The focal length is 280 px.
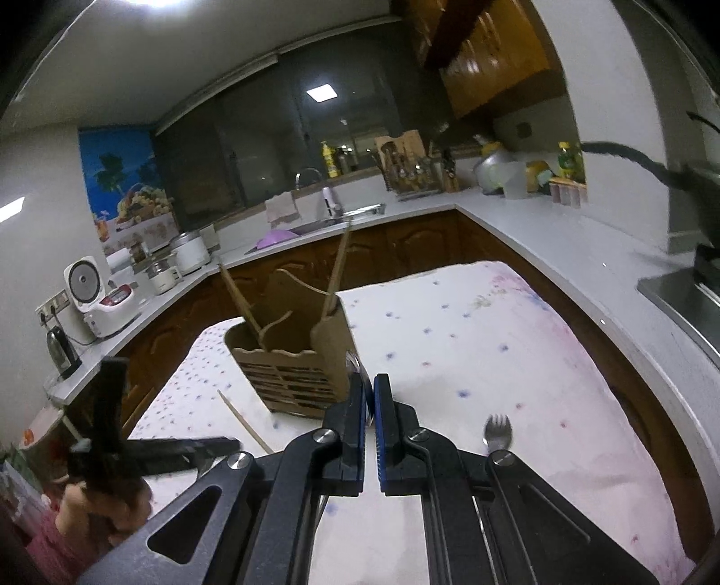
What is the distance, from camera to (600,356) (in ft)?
0.920

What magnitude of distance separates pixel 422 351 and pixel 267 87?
7.380 ft

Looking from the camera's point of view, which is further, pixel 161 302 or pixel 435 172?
pixel 435 172

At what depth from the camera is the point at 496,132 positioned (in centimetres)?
147.9

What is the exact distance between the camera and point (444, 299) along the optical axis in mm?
522

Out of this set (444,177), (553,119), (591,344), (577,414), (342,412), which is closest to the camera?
(342,412)

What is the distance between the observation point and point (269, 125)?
1.680 metres

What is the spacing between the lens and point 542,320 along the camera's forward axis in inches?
14.64

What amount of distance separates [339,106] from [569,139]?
4.984 feet

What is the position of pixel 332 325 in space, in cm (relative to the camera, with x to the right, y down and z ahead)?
(-3.4, 1.6, 29.0)

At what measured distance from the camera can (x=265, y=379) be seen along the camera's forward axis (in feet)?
1.084

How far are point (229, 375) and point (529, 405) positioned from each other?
1.668ft

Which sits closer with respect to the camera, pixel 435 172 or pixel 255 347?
pixel 255 347

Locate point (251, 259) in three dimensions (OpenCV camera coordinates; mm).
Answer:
(-615, -269, 1406)

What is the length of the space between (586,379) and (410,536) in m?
0.268

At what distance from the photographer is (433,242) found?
4.200 ft

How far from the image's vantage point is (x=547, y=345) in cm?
32.7

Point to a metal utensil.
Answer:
(353, 362)
